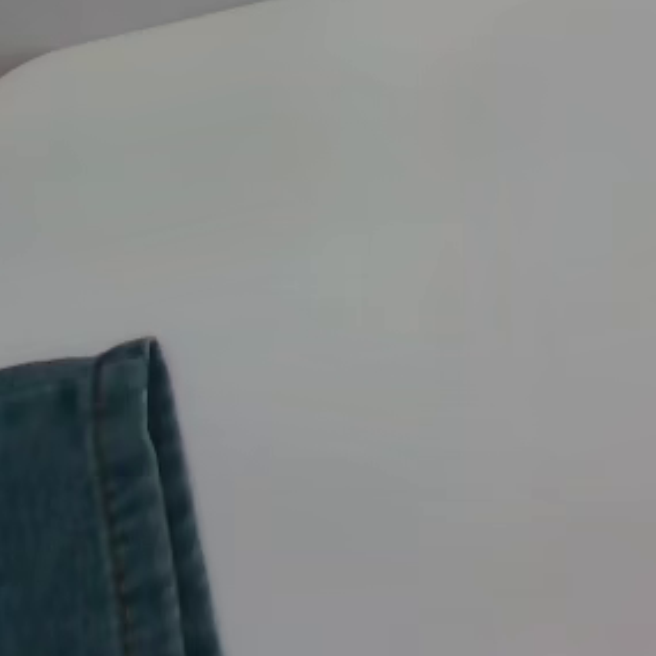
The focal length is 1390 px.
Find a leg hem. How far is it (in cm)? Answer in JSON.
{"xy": [134, 512], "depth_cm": 38.0}
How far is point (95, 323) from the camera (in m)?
0.43
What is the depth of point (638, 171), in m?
0.40
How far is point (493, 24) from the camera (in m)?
0.46
